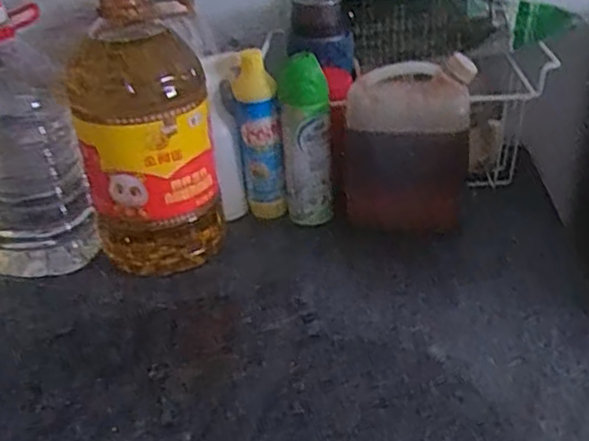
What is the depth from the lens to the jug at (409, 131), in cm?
91.1
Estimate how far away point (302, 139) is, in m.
0.933
